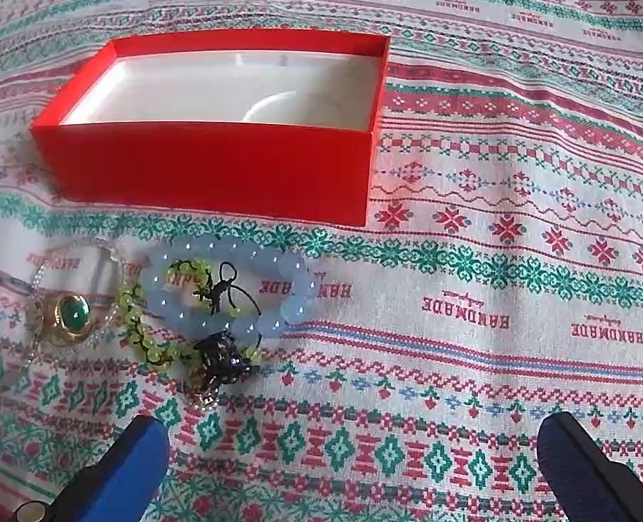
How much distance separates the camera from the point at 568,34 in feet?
1.037

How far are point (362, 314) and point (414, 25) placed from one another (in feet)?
0.872

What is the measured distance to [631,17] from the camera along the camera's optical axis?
305 mm

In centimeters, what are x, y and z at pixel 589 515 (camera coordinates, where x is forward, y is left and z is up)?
(6.7, -5.4, -5.2)

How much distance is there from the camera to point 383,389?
0.162 metres

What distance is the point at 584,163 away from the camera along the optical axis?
0.744ft

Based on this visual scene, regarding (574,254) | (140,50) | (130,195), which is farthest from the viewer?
(140,50)

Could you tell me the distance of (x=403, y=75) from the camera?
0.271 meters

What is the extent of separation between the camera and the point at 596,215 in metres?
0.206

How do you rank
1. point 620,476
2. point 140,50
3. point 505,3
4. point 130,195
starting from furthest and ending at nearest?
point 505,3 → point 140,50 → point 130,195 → point 620,476

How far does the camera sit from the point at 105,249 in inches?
8.04

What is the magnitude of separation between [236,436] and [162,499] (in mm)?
39

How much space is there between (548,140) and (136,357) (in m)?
0.245

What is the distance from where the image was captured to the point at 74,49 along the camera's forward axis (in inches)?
11.88

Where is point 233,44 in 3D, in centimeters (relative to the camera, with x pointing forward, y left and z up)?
(23.1, 5.3, 12.6)

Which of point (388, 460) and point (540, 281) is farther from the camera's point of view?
point (540, 281)

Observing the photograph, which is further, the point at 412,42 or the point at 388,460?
the point at 412,42

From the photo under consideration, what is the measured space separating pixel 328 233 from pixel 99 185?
12.7cm

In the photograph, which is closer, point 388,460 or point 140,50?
point 388,460

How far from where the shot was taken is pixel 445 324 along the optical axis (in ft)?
0.574

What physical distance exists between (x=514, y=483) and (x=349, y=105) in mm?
180

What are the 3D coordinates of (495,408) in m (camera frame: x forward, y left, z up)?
(0.156, -0.068, -0.057)

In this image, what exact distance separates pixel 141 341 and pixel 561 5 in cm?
44.4
